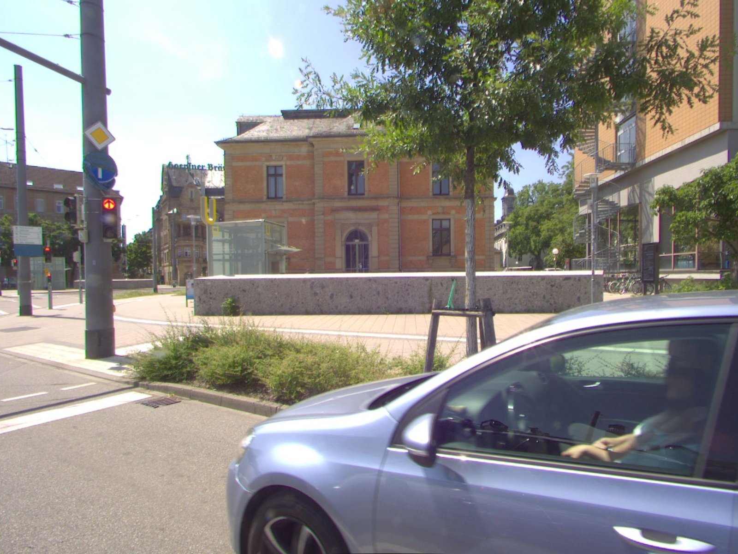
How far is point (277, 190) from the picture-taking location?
113 ft

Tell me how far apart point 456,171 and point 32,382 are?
23.2ft

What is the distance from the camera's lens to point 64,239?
72572mm

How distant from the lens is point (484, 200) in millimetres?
5489

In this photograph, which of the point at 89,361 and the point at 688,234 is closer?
the point at 89,361

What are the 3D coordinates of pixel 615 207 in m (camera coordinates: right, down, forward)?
(15.89, -4.32, 28.59)

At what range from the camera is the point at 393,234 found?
107 ft

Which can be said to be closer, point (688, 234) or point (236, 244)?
point (688, 234)

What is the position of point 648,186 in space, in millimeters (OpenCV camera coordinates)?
(16899, -5254, 26790)

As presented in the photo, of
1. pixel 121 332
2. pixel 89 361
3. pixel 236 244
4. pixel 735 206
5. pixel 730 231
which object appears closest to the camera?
pixel 89 361

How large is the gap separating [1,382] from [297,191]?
27926 mm

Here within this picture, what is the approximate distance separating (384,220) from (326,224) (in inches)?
168

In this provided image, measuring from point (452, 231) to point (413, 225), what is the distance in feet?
9.51

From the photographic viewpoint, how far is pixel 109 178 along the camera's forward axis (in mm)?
9489

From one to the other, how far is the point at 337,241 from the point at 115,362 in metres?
24.6

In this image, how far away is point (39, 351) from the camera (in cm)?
1051

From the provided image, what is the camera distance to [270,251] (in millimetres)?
24944

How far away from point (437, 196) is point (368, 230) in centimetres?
565

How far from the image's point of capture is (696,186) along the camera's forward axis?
19021mm

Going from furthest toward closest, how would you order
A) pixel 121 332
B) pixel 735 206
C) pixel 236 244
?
1. pixel 236 244
2. pixel 735 206
3. pixel 121 332

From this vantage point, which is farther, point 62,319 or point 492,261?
point 492,261

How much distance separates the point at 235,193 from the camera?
3446cm

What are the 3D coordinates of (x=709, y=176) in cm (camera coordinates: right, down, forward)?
(1448, -412, 1875)
